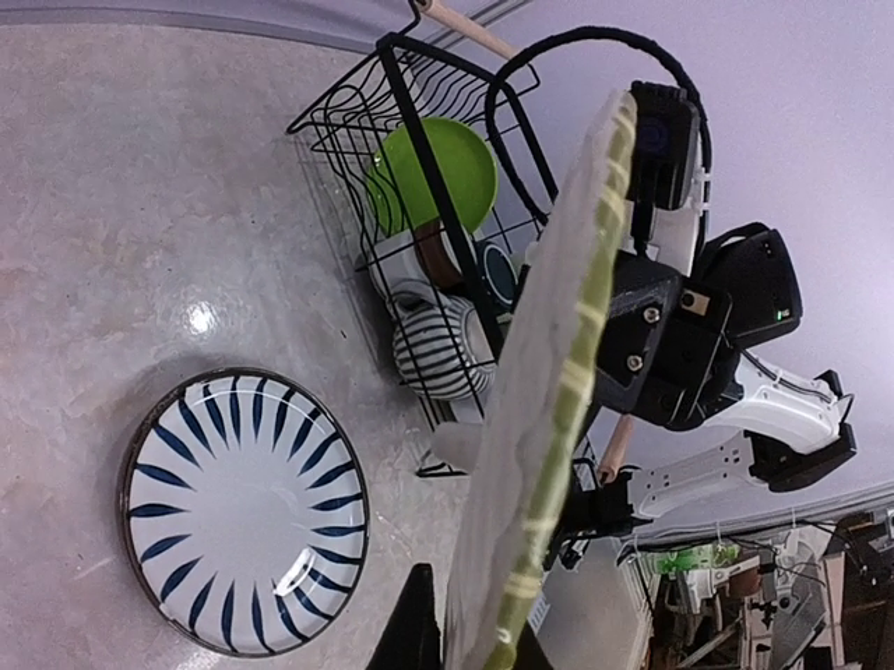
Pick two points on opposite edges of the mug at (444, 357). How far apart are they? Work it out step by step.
True span ≈ 10.0 cm
Endpoints: (444, 295), (444, 401)
Span in pixels = 401 − 295 = 106 px
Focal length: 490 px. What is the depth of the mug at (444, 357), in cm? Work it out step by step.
Distance from the camera = focal length × true span ÷ span in pixels = 490 × 10.0 ÷ 106 = 46.2 cm
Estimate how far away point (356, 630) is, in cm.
37.3
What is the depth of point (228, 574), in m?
0.28
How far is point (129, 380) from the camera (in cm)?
28.5
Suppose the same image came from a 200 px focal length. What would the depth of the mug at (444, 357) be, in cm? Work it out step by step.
Distance from the camera = focal length × true span ÷ span in pixels = 200 × 10.0 ÷ 106 = 18.9 cm
